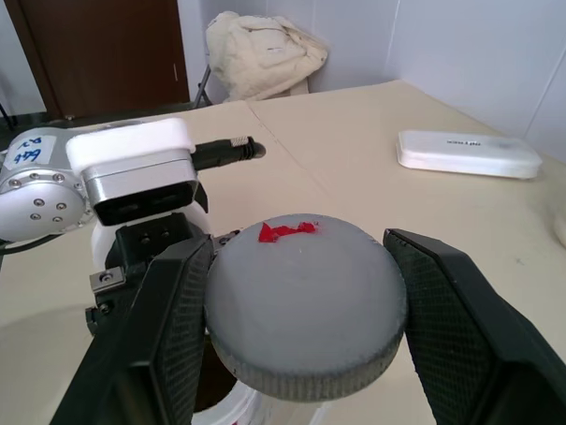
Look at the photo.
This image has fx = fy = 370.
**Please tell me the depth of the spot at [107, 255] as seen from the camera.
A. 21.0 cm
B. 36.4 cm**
A

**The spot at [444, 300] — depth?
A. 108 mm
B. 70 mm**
B

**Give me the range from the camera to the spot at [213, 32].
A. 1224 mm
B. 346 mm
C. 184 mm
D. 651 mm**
A

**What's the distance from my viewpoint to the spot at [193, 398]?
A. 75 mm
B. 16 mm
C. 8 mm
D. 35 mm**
A

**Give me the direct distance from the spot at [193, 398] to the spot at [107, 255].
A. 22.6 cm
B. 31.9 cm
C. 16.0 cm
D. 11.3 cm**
C

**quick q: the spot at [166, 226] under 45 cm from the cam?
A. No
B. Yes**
B

